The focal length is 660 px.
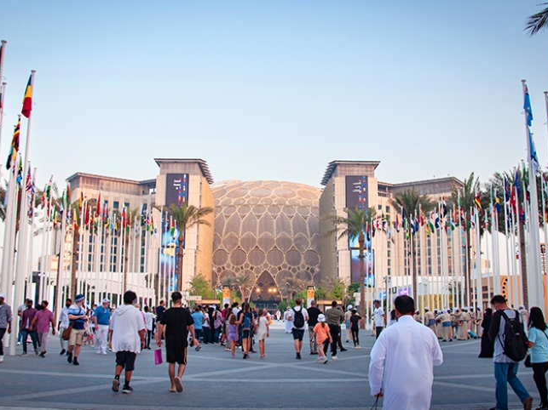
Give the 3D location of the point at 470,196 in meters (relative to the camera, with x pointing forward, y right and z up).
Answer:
(43.11, 12.68, 0.52)

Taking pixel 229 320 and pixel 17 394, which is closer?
pixel 17 394

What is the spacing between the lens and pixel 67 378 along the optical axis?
11827mm

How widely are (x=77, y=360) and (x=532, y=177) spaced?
45.5 feet

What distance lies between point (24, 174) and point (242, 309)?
750cm

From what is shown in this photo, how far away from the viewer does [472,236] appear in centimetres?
7818

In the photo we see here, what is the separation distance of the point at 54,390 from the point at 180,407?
257 cm

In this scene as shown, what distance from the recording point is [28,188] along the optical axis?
27.1 metres

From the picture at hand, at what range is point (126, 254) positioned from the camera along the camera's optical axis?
50.9m

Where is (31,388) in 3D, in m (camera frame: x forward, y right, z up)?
(10.15, -3.74, -2.83)

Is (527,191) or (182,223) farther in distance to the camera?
(182,223)

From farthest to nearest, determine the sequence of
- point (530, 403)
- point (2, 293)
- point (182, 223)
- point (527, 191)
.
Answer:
1. point (182, 223)
2. point (527, 191)
3. point (2, 293)
4. point (530, 403)

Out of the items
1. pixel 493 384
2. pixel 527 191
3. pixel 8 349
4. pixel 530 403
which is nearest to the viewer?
pixel 530 403

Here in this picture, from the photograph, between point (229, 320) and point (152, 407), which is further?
point (229, 320)

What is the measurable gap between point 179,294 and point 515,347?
4722mm

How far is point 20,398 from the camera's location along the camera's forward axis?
8925 millimetres

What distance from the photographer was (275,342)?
28833 millimetres

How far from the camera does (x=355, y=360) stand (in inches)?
692

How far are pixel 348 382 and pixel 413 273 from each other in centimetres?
3258

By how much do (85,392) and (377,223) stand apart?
3585 centimetres

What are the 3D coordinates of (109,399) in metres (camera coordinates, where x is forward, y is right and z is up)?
(9.08, -2.26, -2.68)

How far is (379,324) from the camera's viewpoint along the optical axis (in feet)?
73.7

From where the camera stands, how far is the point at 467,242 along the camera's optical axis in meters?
39.2
